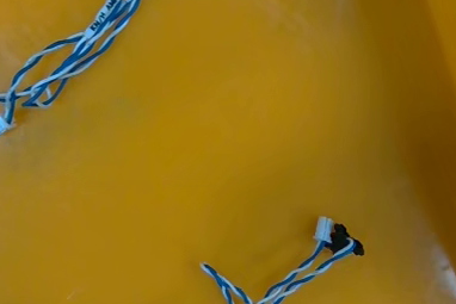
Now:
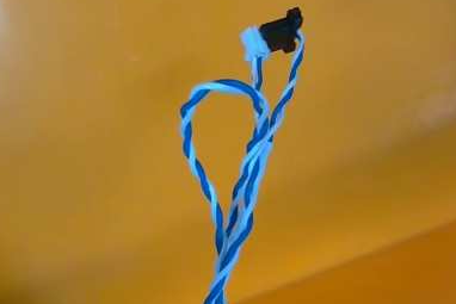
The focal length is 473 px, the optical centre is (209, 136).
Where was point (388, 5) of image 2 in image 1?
[333, 290]
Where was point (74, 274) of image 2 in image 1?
out of view
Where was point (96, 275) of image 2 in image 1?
out of view
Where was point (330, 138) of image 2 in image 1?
out of view
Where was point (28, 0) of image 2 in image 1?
out of view
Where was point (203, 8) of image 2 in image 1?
out of view
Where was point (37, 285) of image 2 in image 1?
out of view
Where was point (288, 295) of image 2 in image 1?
out of view
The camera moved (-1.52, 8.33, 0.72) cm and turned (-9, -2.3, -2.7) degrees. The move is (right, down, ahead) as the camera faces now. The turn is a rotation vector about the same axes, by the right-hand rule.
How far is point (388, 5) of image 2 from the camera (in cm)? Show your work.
Same point in image 1: (333, 290)
Lens distortion: small
With the camera's turn undone = (333, 290) rotated by (9, 2.3, 2.7) degrees = (343, 218)
Disparity in y = 218 - 5 = 213 px
Pixels from centre = 218 - 136 = 82 px
Depth = (focal length * move down - pixels from centre * move ahead) / disparity = (473 * 8.33 - 82 * 0.72) / 213 = (3940.09 - 59.04) / 213 = 3881.05 / 213 = 18.2 cm
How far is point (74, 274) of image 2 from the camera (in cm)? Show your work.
Same point in image 1: out of view, so can't triangulate
Estimated depth ~ 21.6 cm
